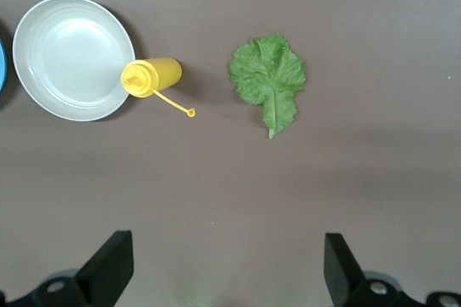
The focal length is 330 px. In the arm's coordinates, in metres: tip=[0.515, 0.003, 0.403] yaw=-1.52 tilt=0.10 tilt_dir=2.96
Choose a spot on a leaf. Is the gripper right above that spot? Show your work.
Leaf: pixel (265, 69)
Spot straight below the gripper: (249, 107)
Gap right in the picture ≈ 0.025 m
Gap up in the picture ≈ 0.065 m
Picture right, in the arm's axes = (cos(yaw), sin(yaw)) = (cos(-1.52), sin(-1.52)) = (0.051, -0.999)
Picture up, in the arm's axes = (-sin(yaw), cos(yaw)) = (0.999, 0.051)
Move = gap right × picture right + gap up × picture up = 0.025 × (0.051, -0.999) + 0.065 × (0.999, 0.051) = (0.066, -0.022) m
New position = tip + move = (0.515, 0.003) + (0.066, -0.022) = (0.581, -0.019) m
Length of the move = √(0.066² + (-0.022)²) = 0.070 m
Lined up (within 0.02 m)? 0.070 ≥ 0.02, so no
